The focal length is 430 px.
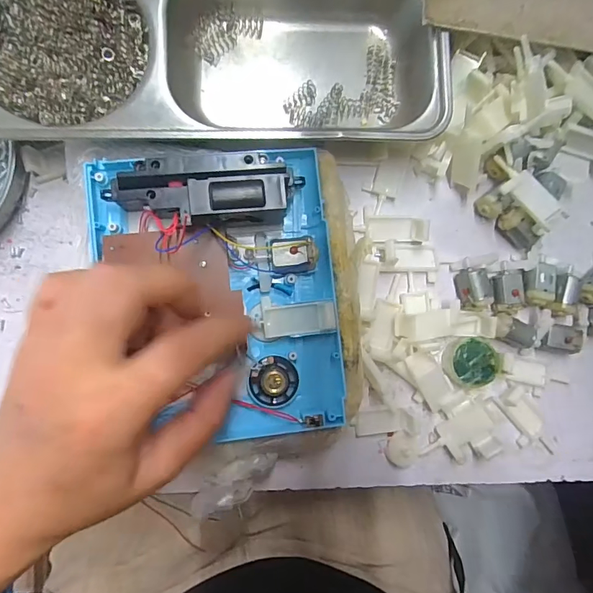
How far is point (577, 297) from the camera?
288 millimetres

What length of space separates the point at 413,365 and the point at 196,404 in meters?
0.149

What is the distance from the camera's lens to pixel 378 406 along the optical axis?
28.9 centimetres

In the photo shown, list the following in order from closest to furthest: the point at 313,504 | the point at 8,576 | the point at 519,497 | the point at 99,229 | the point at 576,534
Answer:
1. the point at 8,576
2. the point at 99,229
3. the point at 313,504
4. the point at 519,497
5. the point at 576,534

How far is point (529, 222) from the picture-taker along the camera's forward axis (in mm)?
283

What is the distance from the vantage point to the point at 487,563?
0.636 meters

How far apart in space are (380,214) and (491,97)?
103 millimetres

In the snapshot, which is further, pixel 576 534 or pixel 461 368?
pixel 576 534

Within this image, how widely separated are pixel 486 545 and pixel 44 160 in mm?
732

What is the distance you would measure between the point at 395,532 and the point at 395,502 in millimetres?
24

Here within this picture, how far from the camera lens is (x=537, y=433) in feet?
0.984

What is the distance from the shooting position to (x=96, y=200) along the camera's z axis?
0.786 ft

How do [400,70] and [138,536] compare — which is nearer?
[400,70]

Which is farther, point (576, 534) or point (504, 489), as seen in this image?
point (576, 534)

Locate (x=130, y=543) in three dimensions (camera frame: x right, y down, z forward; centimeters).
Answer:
(-12.5, 18.7, 32.4)

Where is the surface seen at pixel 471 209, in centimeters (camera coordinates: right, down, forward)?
(12.4, -6.2, 30.2)

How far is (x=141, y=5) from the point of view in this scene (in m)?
0.245

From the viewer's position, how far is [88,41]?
243 millimetres

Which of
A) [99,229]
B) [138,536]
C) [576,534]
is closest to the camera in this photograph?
[99,229]

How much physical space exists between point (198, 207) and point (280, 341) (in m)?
0.091

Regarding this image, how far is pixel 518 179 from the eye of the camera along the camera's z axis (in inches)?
10.81

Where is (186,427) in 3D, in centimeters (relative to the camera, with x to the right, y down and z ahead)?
(-5.1, 6.1, 19.9)
